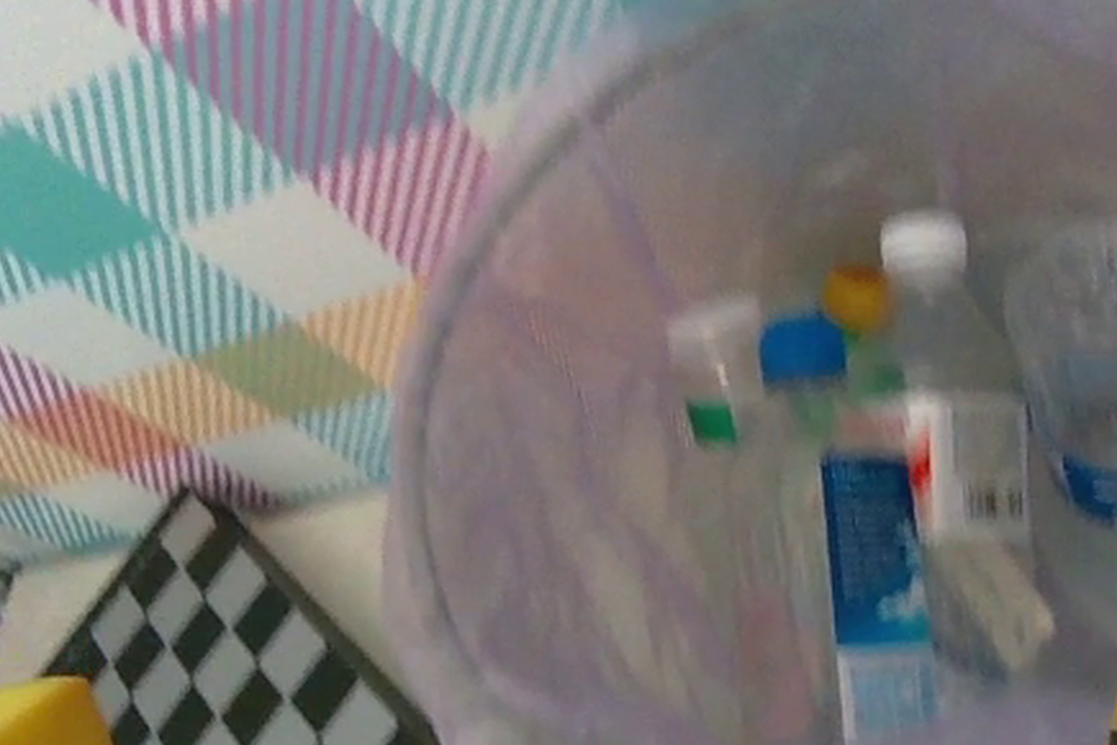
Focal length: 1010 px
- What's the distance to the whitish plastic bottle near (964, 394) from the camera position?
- Roughly 35.6 centimeters from the viewpoint.
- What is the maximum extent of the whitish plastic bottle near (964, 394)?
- It's 17.5 centimeters long.
